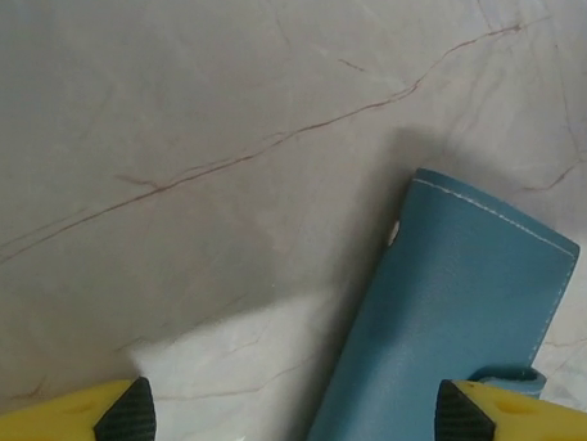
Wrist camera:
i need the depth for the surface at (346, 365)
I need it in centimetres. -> 11.2
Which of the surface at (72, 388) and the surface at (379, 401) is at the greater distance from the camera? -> surface at (379, 401)
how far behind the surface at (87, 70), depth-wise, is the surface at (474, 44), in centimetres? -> 4.3
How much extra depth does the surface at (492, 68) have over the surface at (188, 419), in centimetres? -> 2.1
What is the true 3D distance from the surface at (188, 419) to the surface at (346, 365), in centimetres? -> 3.5
